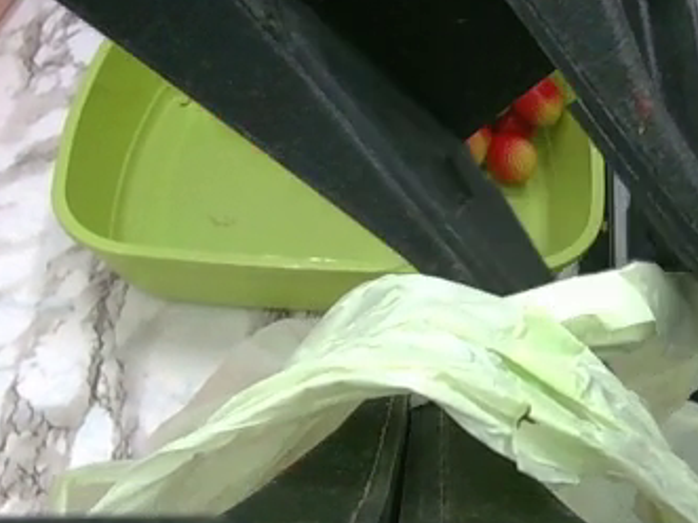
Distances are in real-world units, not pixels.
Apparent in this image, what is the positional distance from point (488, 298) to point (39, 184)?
604 millimetres

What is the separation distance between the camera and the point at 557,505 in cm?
8.4

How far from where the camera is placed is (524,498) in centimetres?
8.4

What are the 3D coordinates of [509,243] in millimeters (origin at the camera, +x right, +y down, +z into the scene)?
(27, -3, 136)

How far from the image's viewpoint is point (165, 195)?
0.64 m

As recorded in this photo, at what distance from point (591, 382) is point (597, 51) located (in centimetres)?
4.6

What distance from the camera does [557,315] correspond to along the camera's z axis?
0.11m

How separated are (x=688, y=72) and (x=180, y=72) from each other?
0.290ft

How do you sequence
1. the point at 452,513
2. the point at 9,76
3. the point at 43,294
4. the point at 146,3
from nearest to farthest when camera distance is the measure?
the point at 452,513 < the point at 146,3 < the point at 43,294 < the point at 9,76

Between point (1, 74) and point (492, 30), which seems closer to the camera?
point (492, 30)

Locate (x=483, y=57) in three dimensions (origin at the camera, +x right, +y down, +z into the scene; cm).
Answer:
(2.5, -3.7, 15.0)

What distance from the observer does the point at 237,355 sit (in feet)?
1.74

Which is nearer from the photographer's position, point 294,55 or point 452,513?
point 452,513

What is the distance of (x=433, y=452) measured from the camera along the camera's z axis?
0.329 ft

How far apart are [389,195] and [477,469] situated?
1.86 inches

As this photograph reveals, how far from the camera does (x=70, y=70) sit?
739 mm

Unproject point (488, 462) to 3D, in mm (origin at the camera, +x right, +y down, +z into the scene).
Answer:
(17, 24, 96)

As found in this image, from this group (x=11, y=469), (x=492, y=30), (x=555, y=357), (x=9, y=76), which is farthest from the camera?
(x=9, y=76)

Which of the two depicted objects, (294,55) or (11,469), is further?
(11,469)

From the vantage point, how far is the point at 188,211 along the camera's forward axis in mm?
629

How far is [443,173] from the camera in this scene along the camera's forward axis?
0.447ft

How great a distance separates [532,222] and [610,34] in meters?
0.52

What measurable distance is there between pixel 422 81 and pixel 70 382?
1.488 ft
